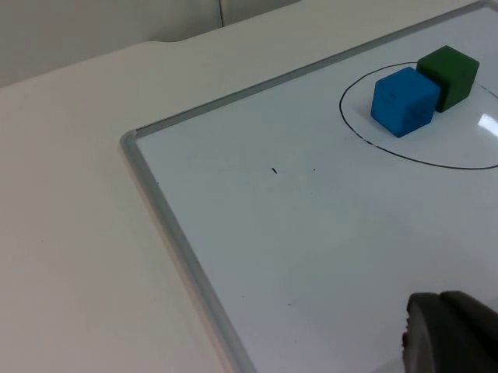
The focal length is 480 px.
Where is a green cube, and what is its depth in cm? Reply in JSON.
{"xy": [447, 66], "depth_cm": 54.4}
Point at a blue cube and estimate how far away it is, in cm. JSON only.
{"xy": [405, 96], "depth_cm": 51.3}
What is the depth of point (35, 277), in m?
0.459
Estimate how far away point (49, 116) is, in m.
0.622
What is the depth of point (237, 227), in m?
0.481
